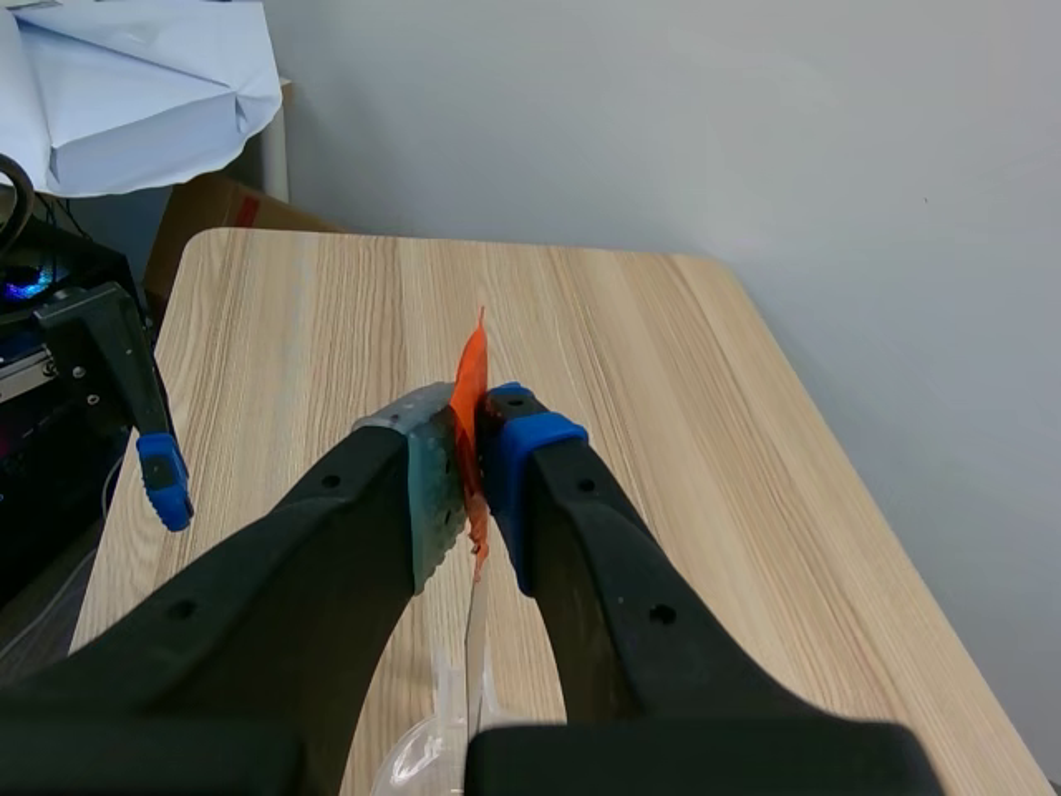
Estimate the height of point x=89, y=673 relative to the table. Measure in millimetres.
348 millimetres

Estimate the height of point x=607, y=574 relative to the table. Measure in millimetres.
348 millimetres

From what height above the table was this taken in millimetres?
410 millimetres

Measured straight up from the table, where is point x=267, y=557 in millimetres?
342 millimetres

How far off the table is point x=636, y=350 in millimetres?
0 millimetres

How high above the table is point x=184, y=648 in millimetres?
348 millimetres

